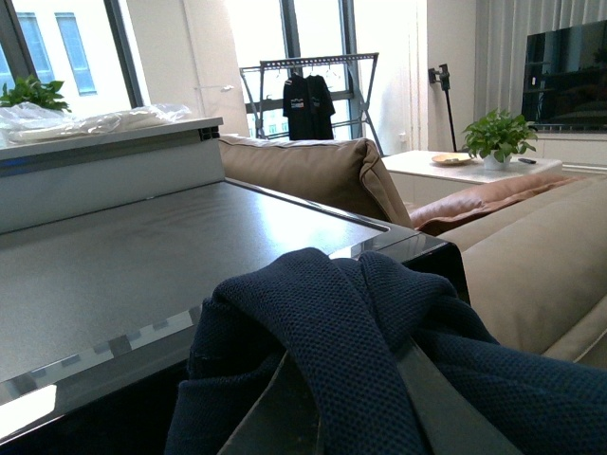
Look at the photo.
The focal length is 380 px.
The point at (137, 282) lies at roughly 32.1 centimetres from the camera.
From the camera's viewpoint, the farther of the point at (176, 201) and the point at (293, 167) is the point at (293, 167).
The estimated distance from the point at (293, 167) to the point at (176, 201) is 28.4 centimetres.
